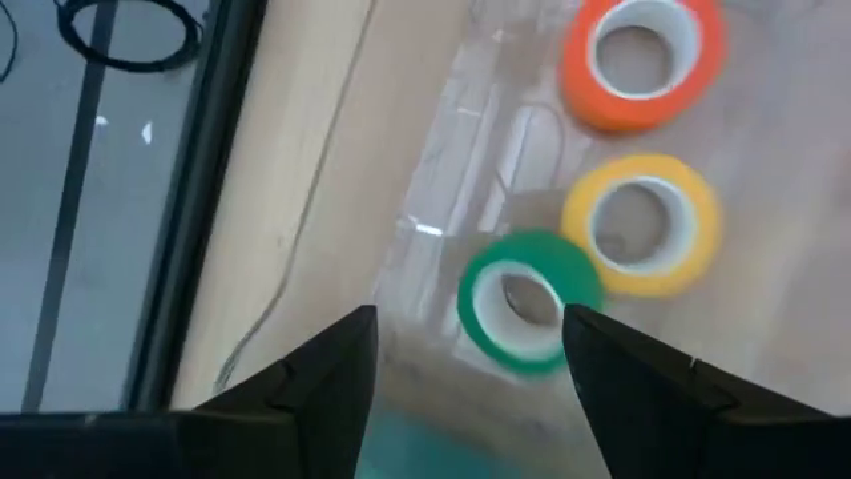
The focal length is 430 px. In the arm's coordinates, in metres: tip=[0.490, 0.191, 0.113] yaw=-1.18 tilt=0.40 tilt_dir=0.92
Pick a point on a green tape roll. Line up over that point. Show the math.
Green tape roll: at (525, 300)
Going straight down, the gripper lands at: (491, 286)
Gap right in the picture ≈ 0.015 m
Gap up in the picture ≈ -0.009 m
Picture right, in the arm's axes = (cos(yaw), sin(yaw)) = (cos(-1.18), sin(-1.18)) = (0.381, -0.925)
Picture up, in the arm's axes = (-sin(yaw), cos(yaw)) = (0.925, 0.381)
Move = gap right × picture right + gap up × picture up = 0.015 × (0.381, -0.925) + (-0.009) × (0.925, 0.381) = (-0.003, -0.017) m
Target = tip + move = (0.490, 0.191) + (-0.003, -0.017) = (0.487, 0.174) m
Distance to move = √((-0.003)² + (-0.017)²) = 0.017 m
Lined up before moving (within 0.02 m)? 0.017 < 0.02, so yes
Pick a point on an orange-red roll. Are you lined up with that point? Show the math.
Orange-red roll: at (642, 56)
Going straight down, the gripper lands at: (491, 286)
Gap right in the picture ≈ 0.068 m
Gap up in the picture ≈ 0.105 m
Picture right, in the arm's axes = (cos(yaw), sin(yaw)) = (cos(-1.18), sin(-1.18)) = (0.381, -0.925)
Picture up, in the arm's axes = (-sin(yaw), cos(yaw)) = (0.925, 0.381)
Move = gap right × picture right + gap up × picture up = 0.068 × (0.381, -0.925) + 0.105 × (0.925, 0.381) = (0.123, -0.023) m
Target = tip + move = (0.490, 0.191) + (0.123, -0.023) = (0.613, 0.168) m
Distance to move = √(0.123² + (-0.023)²) = 0.125 m
Lined up (within 0.02 m)? 0.125 ≥ 0.02, so no
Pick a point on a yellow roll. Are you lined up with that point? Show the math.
Yellow roll: at (645, 222)
Going straight down, the gripper lands at: (491, 286)
Gap right in the picture ≈ 0.070 m
Gap up in the picture ≈ 0.028 m
Picture right, in the arm's axes = (cos(yaw), sin(yaw)) = (cos(-1.18), sin(-1.18)) = (0.381, -0.925)
Picture up, in the arm's axes = (-sin(yaw), cos(yaw)) = (0.925, 0.381)
Move = gap right × picture right + gap up × picture up = 0.070 × (0.381, -0.925) + 0.028 × (0.925, 0.381) = (0.053, -0.054) m
Target = tip + move = (0.490, 0.191) + (0.053, -0.054) = (0.543, 0.137) m
Distance to move = √(0.053² + (-0.054)²) = 0.076 m
Lined up (within 0.02 m)? 0.076 ≥ 0.02, so no
